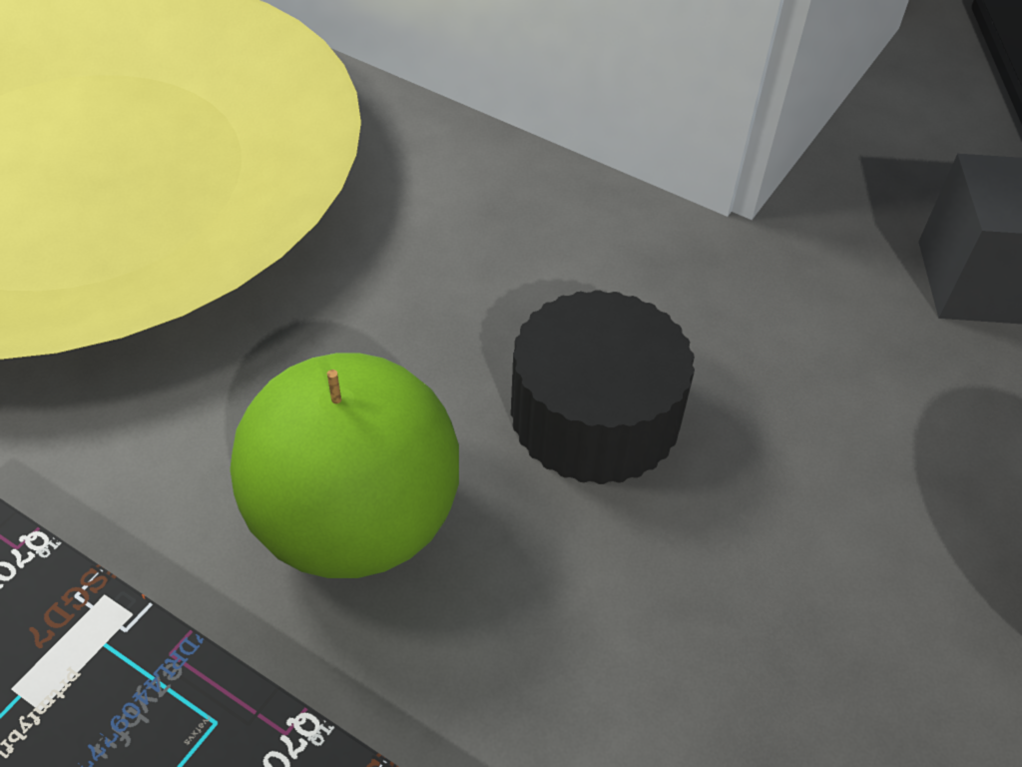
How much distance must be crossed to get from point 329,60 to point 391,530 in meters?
0.226

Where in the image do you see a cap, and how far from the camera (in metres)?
(600, 385), 0.300 metres

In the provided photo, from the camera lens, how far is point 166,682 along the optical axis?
241 millimetres

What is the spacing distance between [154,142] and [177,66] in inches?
1.82

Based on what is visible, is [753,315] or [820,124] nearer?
[753,315]

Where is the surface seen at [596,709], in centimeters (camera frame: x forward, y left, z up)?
(26.8, -2.2, -8.4)

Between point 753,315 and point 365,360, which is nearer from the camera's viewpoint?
point 365,360

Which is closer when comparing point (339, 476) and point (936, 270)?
point (339, 476)

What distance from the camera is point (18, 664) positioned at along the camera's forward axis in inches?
9.55

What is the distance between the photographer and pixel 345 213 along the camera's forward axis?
386mm

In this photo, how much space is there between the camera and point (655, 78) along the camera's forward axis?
36.8 centimetres

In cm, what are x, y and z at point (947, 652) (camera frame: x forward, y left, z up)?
(28.0, -11.7, -7.2)

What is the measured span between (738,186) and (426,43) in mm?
138

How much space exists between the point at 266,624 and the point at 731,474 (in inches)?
5.57

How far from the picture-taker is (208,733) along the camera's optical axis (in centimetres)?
23.3

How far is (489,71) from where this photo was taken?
41.0 centimetres

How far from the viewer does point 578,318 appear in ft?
1.039

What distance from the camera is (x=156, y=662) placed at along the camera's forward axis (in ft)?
0.799
